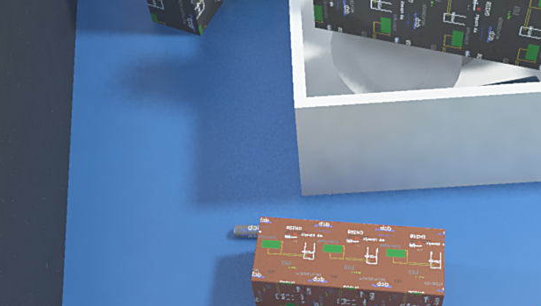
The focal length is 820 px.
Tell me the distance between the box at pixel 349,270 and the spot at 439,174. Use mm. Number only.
188
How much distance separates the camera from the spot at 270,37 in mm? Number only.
1133
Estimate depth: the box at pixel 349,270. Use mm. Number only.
836
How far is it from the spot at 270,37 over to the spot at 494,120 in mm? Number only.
377
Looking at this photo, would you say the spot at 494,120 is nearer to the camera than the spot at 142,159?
yes
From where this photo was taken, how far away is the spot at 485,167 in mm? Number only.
941
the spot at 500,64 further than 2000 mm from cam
no
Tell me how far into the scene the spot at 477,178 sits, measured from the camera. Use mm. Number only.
959
